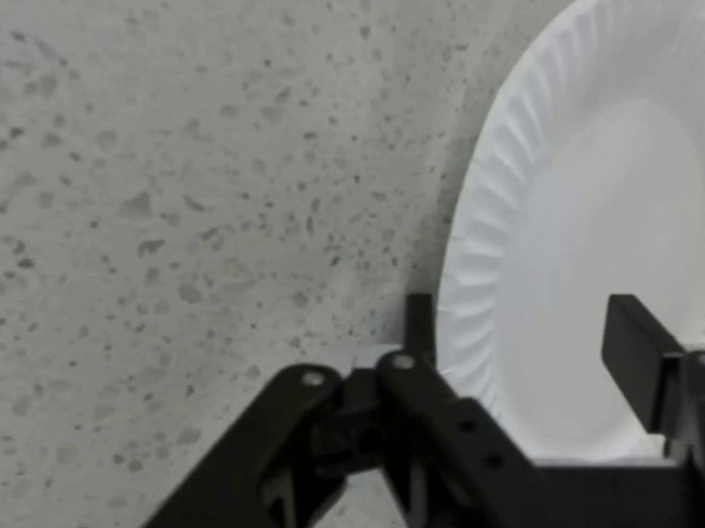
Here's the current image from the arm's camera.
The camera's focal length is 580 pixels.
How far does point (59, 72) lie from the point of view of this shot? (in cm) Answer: approximately 10.0 centimeters
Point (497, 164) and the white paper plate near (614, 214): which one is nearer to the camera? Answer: point (497, 164)
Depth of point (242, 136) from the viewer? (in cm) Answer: approximately 12.0 centimeters
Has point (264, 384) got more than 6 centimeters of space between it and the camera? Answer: yep
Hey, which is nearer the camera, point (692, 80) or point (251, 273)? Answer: point (251, 273)
